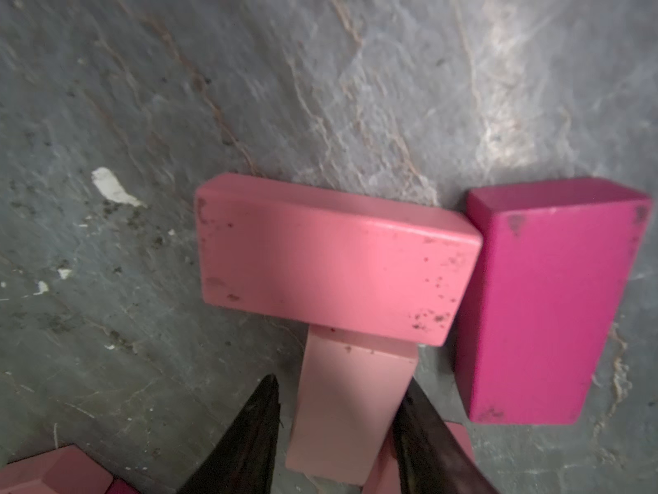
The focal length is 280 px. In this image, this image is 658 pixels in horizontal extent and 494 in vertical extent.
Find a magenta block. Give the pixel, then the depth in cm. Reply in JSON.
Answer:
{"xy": [540, 299], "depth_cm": 5.9}

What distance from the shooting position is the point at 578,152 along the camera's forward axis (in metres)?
0.06

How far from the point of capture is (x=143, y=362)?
107 millimetres

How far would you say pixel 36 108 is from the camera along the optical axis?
69 mm

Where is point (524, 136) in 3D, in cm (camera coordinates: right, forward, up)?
(4.3, 5.9, 2.3)

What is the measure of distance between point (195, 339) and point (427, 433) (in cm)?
7.8

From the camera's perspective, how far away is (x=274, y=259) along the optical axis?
6.2 cm

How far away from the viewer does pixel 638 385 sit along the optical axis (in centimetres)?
8.5

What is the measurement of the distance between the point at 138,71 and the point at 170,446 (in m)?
0.14

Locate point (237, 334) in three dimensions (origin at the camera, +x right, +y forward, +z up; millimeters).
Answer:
(-31, 95, -27)

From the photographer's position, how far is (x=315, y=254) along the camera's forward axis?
0.06 meters

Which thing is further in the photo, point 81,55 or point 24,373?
point 24,373

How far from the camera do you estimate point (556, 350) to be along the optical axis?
0.06 m

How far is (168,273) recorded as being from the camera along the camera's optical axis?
87mm

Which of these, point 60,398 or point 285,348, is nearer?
point 285,348

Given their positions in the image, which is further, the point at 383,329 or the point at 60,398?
the point at 60,398

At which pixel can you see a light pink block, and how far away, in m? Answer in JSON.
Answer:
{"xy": [348, 406], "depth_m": 0.078}

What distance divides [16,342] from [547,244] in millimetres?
177

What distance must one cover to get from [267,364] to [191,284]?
0.123ft
